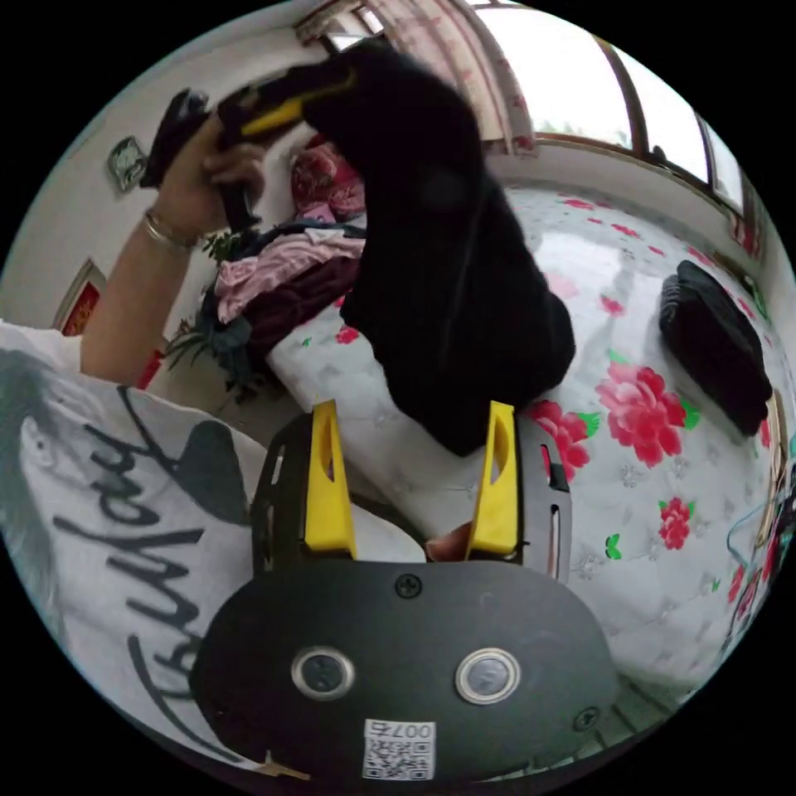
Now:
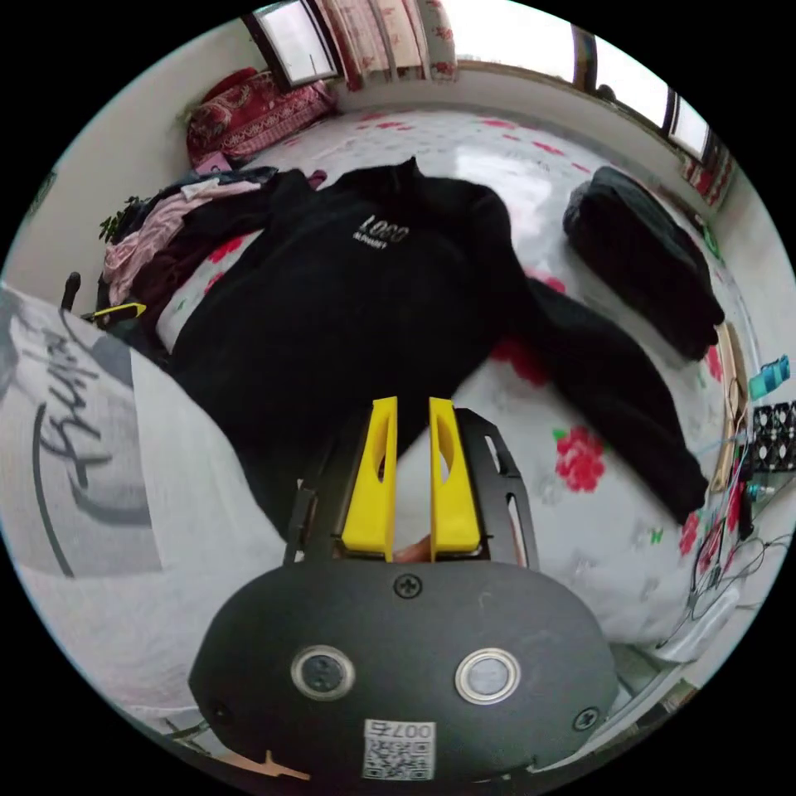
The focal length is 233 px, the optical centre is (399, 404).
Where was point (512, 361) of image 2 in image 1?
[634, 446]
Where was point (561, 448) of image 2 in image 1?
[664, 515]
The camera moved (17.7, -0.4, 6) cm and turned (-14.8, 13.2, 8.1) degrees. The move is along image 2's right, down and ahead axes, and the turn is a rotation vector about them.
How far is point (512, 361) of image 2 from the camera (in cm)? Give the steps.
Match in image 1: (634, 446)
Lens distortion: too large to triangulate
Depth by eye ≈ 30.9 cm
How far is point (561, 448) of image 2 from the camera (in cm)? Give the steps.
Match in image 1: (664, 515)
Lens distortion: too large to triangulate
Depth by eye ≈ 27.2 cm
